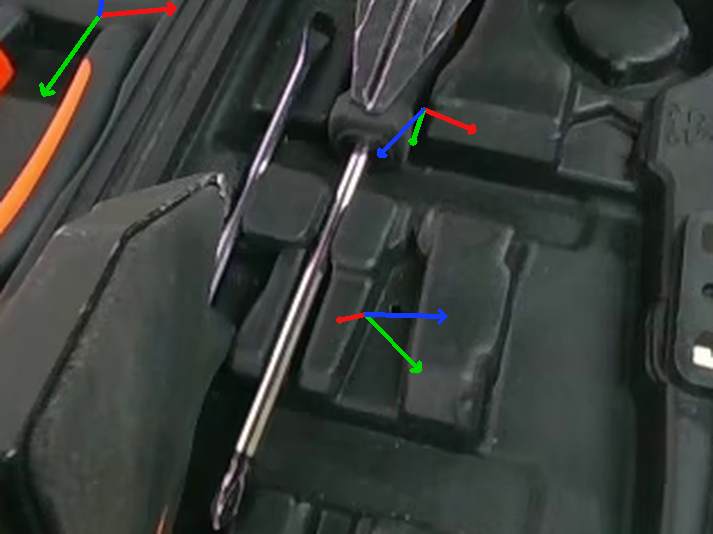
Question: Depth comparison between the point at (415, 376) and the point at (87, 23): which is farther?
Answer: The point at (87, 23)

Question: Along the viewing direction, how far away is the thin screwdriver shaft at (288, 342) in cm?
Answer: 20.4 centimetres

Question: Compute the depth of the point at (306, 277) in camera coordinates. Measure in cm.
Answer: 20.9 centimetres

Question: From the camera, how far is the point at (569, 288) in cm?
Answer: 22.0 centimetres

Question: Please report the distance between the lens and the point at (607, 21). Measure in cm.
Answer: 24.3 centimetres

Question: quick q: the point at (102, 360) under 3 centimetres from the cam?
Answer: No

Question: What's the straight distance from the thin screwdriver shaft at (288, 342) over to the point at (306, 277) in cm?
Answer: 1.6 centimetres

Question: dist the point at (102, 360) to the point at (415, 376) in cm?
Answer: 12.7 centimetres

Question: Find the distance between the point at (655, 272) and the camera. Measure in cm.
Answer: 20.4 centimetres

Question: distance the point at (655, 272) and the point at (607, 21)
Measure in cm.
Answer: 8.1 centimetres

